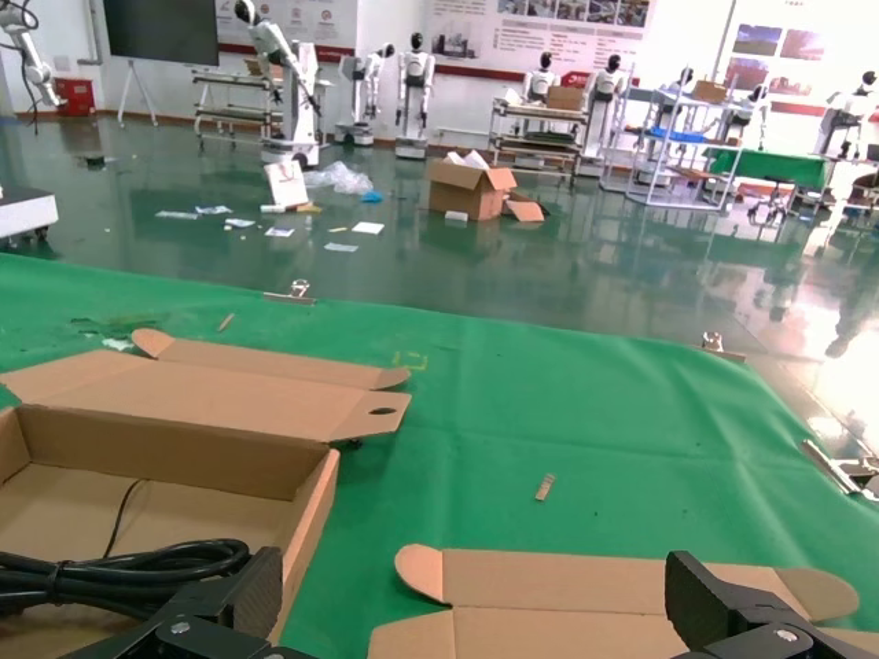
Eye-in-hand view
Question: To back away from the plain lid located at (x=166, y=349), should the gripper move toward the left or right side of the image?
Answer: right

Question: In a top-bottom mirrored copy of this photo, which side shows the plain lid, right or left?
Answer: left

